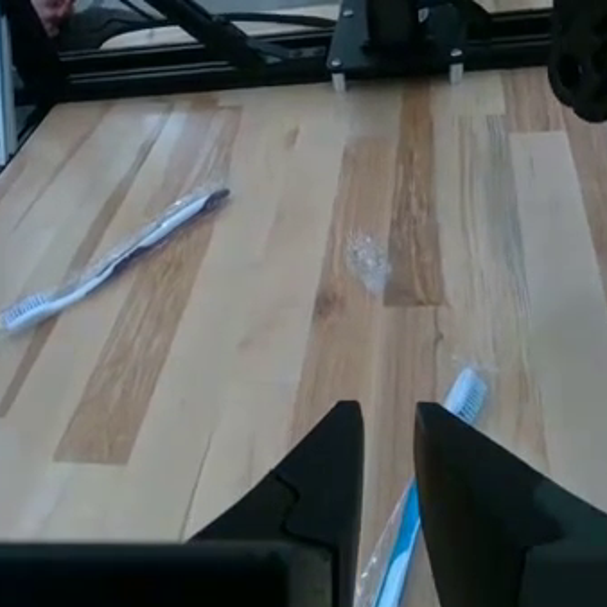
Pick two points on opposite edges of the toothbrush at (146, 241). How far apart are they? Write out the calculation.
Physical span ≈ 19.1 cm
Edge pixels: (1, 330), (229, 191)
Span in pixels = √((229 − 1)² + (330 − 191)²) = 267 px
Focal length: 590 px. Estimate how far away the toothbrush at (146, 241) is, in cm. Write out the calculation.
Distance from the camera = focal length × physical span / span in pixels = 590 × 19.1 / 267 = 42.2 cm
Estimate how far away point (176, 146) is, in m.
0.516
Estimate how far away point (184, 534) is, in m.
0.284
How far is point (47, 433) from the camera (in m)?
0.336
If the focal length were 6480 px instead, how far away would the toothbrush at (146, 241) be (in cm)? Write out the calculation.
Distance from the camera = focal length × physical span / span in pixels = 6480 × 19.1 / 267 = 463.6 cm
